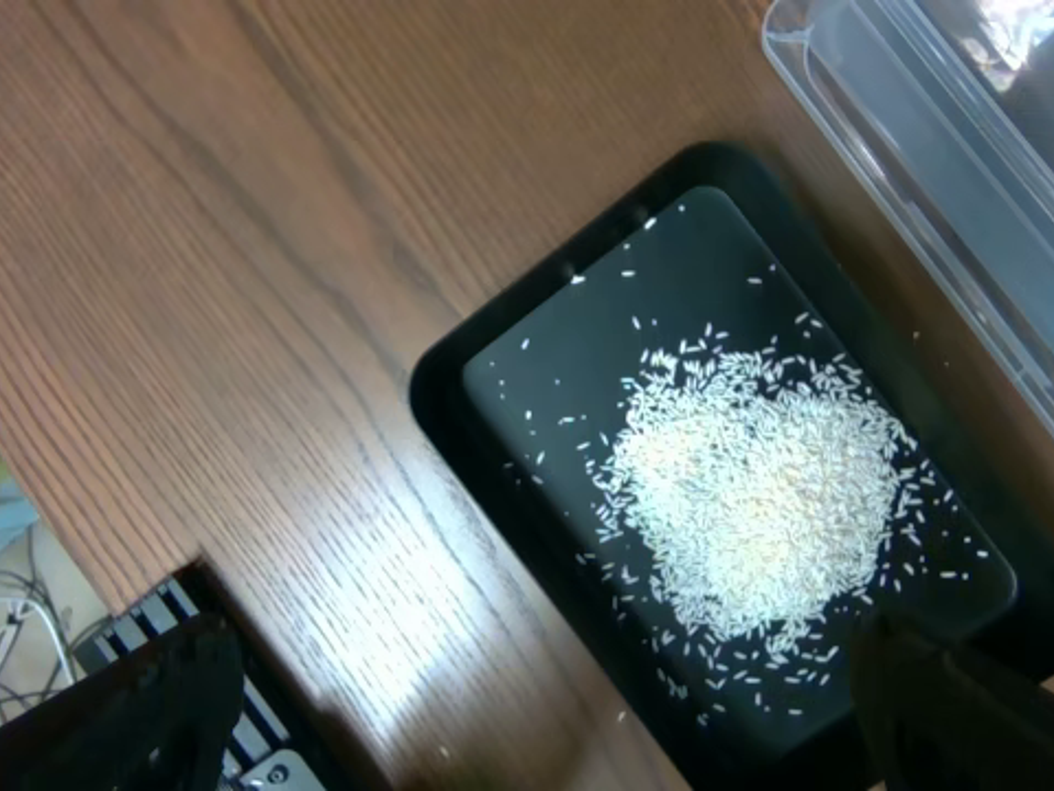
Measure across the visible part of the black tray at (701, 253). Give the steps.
Actual span ≈ 20.4 cm
Edge pixels: (579, 632), (918, 375)
Span in the image = √((918 − 579)² + (632 − 375)²) = 425 px
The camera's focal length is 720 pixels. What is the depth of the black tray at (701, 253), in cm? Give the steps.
Distance = focal length × actual span / span in the image = 720 × 20.4 / 425 = 34.6 cm
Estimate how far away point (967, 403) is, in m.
0.33
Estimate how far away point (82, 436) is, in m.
0.39
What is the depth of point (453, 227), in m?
0.36
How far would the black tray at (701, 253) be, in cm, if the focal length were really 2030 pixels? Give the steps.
Distance = focal length × actual span / span in the image = 2030 × 20.4 / 425 = 97.4 cm
